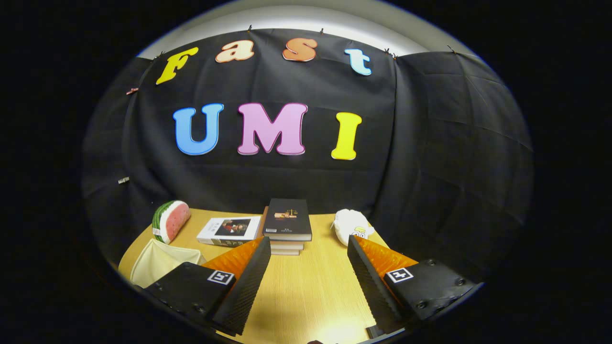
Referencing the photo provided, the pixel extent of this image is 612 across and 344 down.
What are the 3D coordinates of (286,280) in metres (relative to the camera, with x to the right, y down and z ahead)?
(-0.073, 0.356, 0.377)

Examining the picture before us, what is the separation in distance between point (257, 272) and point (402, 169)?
1007 millimetres

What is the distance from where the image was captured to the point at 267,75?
62.4cm

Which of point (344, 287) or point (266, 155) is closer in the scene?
point (344, 287)

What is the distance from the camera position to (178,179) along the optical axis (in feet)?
2.198

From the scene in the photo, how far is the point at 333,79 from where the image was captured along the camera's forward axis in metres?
0.700

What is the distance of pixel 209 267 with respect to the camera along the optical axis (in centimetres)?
7.5

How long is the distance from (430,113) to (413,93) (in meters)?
0.204

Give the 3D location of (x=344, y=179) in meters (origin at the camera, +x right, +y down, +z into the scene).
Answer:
(0.206, 0.008, 0.913)

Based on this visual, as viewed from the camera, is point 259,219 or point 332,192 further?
point 332,192

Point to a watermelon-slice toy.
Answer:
(169, 220)

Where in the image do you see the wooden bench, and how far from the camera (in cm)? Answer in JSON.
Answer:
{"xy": [306, 287], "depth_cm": 35.2}

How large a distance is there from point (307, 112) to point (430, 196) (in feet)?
2.844

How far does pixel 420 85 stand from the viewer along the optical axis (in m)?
0.628

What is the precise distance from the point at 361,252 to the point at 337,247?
0.505 m

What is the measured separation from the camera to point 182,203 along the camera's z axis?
1.810 ft

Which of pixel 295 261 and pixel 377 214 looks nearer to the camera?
pixel 295 261

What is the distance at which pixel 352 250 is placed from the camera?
0.124 metres

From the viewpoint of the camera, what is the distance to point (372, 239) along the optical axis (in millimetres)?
587
